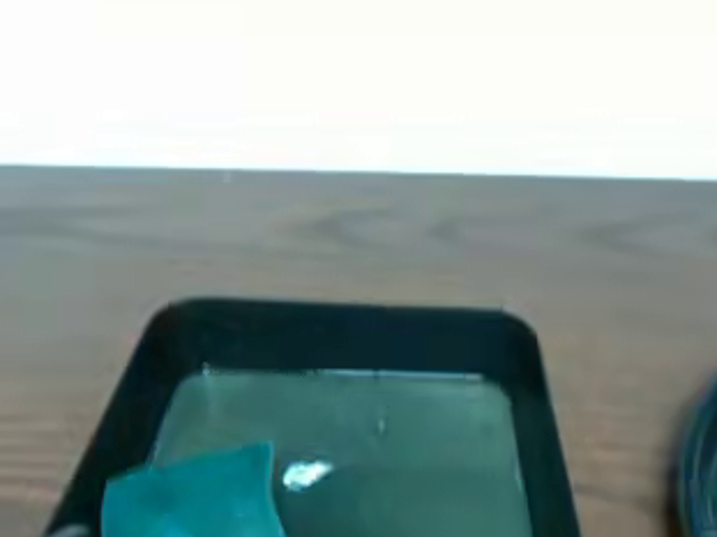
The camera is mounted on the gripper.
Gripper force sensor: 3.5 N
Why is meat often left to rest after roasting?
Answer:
Resting helps the meat keep its juices when it is cut.
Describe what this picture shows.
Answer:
A dark, rounded-corner tray holding a flat teal item and a small shiny patch sits on a brown wood-grain surface, with part of a dark bluish rounded object at the right edge.
Quick sanity check: the spot at (x=275, y=93) more than 0.8 metres out from the camera? Yes or no?
Answer:
no
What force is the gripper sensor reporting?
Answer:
3.5 N
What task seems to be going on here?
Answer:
It may involve handling the teal item in the tray, but the photo doesn't make the task clear.
